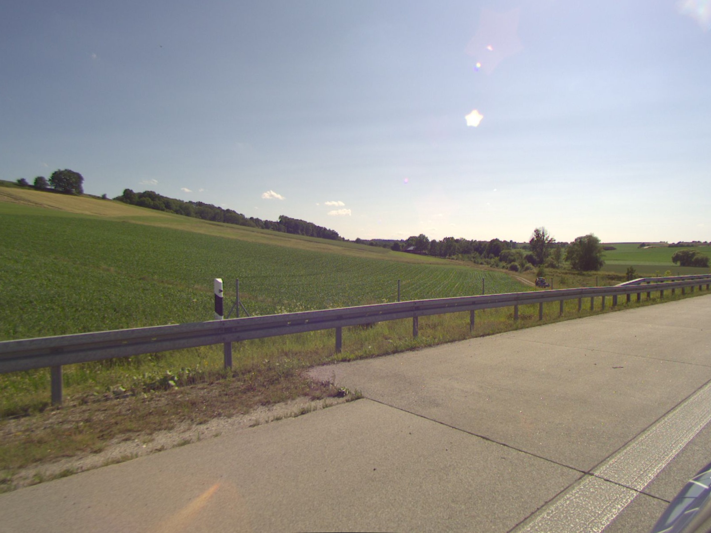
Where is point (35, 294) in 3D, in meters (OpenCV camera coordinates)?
(-27.14, 2.31, 36.98)

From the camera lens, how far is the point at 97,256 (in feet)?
235

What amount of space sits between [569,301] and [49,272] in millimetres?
52770

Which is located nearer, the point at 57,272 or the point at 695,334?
the point at 695,334

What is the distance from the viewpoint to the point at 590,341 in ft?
27.7

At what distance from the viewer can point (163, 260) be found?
3078 inches

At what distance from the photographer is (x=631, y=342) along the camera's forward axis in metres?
8.31

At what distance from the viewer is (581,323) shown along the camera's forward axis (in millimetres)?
10995

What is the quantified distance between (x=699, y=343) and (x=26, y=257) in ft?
217

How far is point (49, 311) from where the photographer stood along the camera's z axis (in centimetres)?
3362

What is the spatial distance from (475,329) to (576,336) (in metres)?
1.97

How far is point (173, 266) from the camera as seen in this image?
2877 inches

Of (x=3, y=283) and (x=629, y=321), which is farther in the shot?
(x=3, y=283)

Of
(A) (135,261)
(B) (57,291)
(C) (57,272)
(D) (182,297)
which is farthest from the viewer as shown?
(A) (135,261)

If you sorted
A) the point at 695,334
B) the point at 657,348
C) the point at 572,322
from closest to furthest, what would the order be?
the point at 657,348, the point at 695,334, the point at 572,322

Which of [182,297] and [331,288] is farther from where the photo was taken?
[331,288]

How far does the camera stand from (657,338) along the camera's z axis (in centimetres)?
876

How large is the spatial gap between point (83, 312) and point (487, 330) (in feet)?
115

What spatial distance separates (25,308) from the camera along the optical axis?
1325 inches

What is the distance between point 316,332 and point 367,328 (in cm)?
119

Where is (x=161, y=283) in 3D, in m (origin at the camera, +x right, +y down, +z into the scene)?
(-23.20, 1.95, 52.42)

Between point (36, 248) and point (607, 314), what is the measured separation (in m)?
79.0

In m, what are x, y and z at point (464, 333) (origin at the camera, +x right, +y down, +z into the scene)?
(2.23, 1.33, 9.13)
